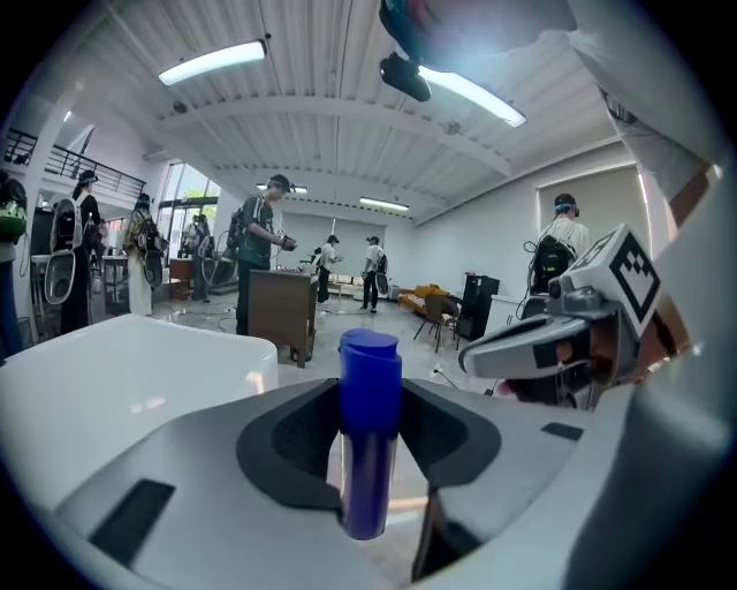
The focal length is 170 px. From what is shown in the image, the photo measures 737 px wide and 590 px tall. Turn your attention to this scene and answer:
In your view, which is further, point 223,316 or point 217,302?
point 217,302

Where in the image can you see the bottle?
(366, 451)

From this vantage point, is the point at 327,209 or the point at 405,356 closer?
the point at 405,356

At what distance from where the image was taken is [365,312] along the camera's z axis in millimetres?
3798

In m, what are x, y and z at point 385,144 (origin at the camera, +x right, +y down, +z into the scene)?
(0.312, -2.445, 2.315)

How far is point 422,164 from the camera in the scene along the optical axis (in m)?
2.68

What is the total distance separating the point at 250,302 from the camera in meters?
1.20

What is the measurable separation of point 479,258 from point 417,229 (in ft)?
8.29

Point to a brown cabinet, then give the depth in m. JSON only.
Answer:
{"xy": [282, 315], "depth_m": 1.261}

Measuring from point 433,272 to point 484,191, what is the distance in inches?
93.85

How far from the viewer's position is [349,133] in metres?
2.12

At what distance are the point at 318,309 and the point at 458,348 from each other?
268.0 cm

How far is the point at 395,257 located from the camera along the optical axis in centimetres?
518.7

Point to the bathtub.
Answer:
[139, 358]

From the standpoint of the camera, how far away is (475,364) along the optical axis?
14.4 centimetres

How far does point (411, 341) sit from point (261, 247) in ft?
7.07

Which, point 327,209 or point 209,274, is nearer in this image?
point 209,274

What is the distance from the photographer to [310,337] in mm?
1459

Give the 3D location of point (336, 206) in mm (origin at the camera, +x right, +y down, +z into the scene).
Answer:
(-853, -2547, 4720)

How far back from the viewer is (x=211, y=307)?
250.8cm
